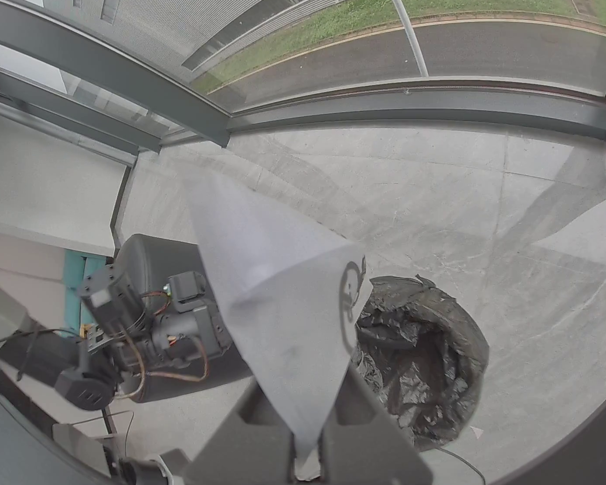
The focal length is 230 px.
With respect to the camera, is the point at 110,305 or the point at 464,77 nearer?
the point at 110,305

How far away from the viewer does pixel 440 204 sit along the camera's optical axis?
17.82 inches

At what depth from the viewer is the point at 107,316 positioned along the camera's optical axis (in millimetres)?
166

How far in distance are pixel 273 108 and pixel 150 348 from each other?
0.90 meters

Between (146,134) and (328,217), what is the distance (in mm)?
2167

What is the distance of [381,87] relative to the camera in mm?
515

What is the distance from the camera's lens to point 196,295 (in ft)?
0.75

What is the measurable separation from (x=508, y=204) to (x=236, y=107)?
1087 millimetres

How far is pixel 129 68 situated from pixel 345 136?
898mm

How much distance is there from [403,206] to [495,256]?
0.772ft

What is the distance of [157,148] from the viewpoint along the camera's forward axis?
190.0cm

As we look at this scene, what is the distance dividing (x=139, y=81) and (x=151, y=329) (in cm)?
99.4

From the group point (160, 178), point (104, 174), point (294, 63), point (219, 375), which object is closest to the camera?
point (219, 375)

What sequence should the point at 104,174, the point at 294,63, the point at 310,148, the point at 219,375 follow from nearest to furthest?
the point at 219,375 < the point at 294,63 < the point at 310,148 < the point at 104,174

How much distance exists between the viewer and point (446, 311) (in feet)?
0.80

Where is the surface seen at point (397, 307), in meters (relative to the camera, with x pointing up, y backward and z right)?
(-0.086, -0.278, 0.123)

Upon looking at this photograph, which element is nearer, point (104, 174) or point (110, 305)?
point (110, 305)

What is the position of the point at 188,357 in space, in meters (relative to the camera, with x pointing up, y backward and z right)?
(-0.122, -0.209, -0.118)

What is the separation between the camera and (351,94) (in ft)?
1.90

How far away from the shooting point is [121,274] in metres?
0.18

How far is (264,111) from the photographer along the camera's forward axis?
0.84 m

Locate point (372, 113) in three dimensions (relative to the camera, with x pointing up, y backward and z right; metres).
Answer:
(0.357, -0.551, 0.195)
